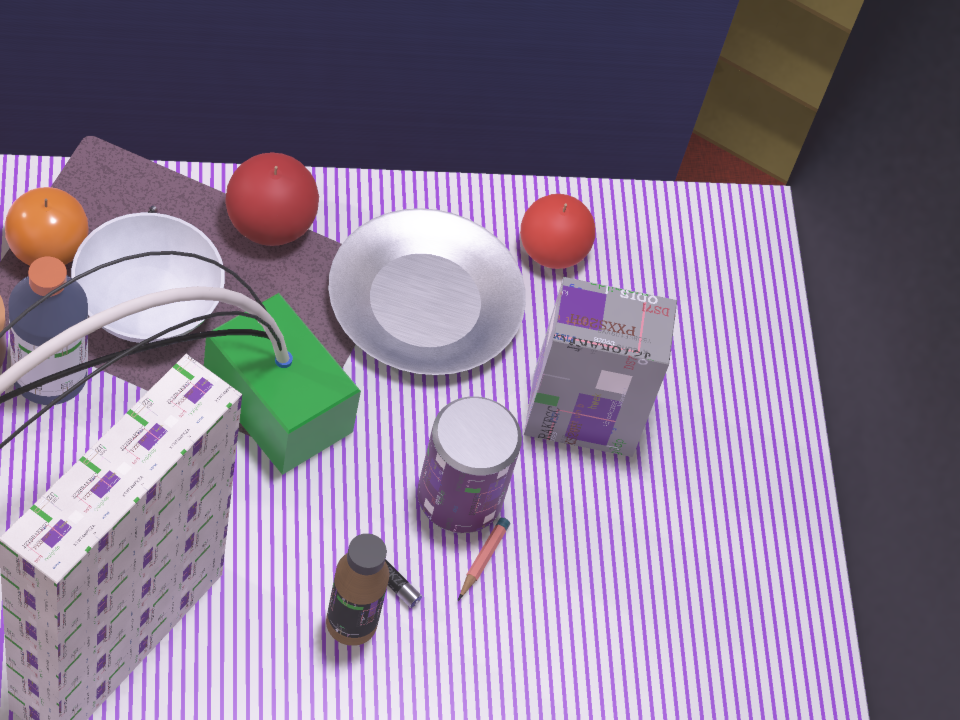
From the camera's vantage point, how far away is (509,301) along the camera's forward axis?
7.020ft

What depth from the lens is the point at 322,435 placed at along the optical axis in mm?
2022

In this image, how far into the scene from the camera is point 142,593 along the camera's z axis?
1815mm

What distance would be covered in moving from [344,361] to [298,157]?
67.1 cm

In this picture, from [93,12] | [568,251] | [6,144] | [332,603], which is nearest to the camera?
[332,603]

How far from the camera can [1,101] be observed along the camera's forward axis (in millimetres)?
2609

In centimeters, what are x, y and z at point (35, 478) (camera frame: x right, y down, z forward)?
(-37.1, 9.9, 199.8)

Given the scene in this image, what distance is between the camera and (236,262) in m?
2.14

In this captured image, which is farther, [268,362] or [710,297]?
[710,297]

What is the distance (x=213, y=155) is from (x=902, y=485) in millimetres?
1068

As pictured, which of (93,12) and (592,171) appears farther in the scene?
(592,171)

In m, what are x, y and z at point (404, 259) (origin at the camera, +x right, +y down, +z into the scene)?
(-0.068, -0.091, 2.161)

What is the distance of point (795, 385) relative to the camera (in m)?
2.15

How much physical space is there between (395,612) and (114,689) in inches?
9.40

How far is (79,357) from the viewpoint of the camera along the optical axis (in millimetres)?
1998

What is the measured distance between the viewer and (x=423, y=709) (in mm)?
1938

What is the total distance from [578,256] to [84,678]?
2.004ft
